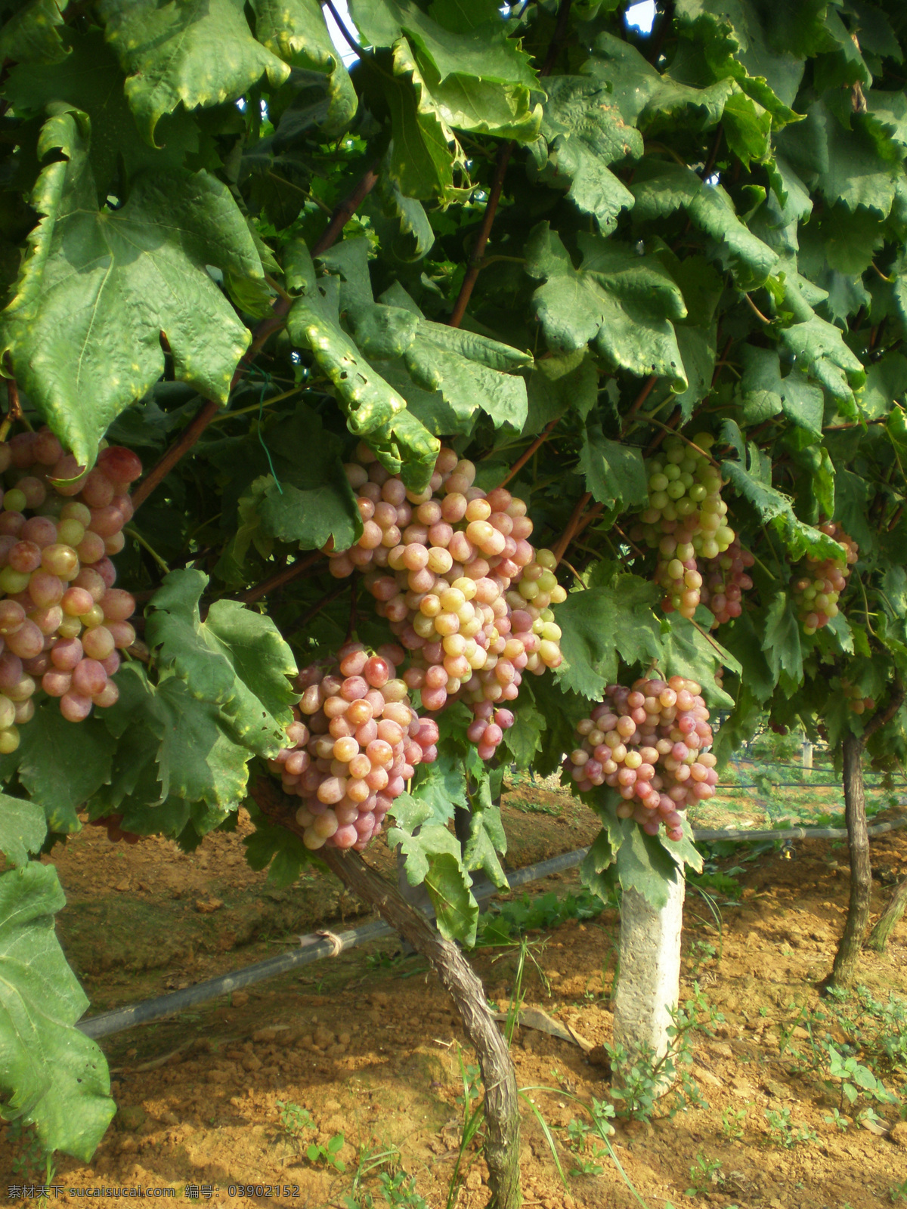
Q1. Guess how far the ripening grape bunch @ <456, 588> is from the lens. Don't use digits.
A1. nine hundred fifty-five millimetres

Q2. What distance is there between the grape stem @ <255, 344> and the ripening grape bunch @ <456, 588>? Don't use digits.
A2. two hundred fifty-three millimetres

Q3. What is the distance between point <751, 26> and the large green grape leaf @ <223, 660>, measured point to point? Don't use digits.
A3. seven hundred fifty-one millimetres

Q4. Which of the large green grape leaf @ <223, 660> and point <751, 26> is at the greater distance from the camera?
A4. point <751, 26>

Q5. Please tell me the depth of the grape stem @ <255, 344> as seen from the camera. Don't use digits.
A5. eight hundred fifty-one millimetres

Q6. Would point <317, 528> be farther from the viewpoint than point <670, 736>? Write 1 for yes and 0 for no.
A6. 0

